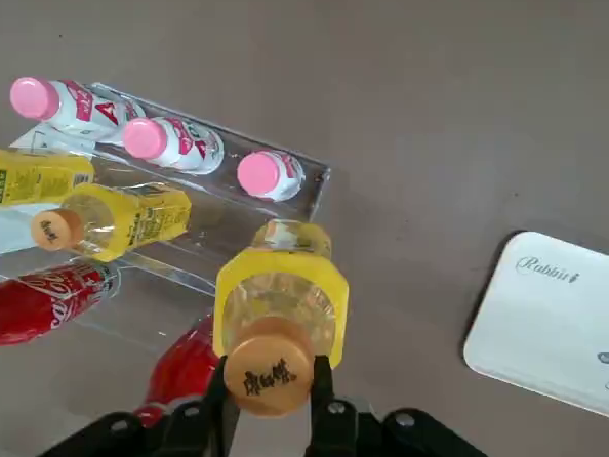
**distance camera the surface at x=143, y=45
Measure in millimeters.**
Looks like 567 millimeters.

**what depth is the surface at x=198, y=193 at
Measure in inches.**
Roughly 22.8 inches from the viewpoint.

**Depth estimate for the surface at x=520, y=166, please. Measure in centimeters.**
Estimated at 55.6 centimeters.

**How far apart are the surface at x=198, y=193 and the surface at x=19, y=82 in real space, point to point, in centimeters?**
I get 25.0 centimeters.

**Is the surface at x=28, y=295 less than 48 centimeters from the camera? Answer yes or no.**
yes

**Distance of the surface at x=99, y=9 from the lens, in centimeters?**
Estimated at 56.6 centimeters.

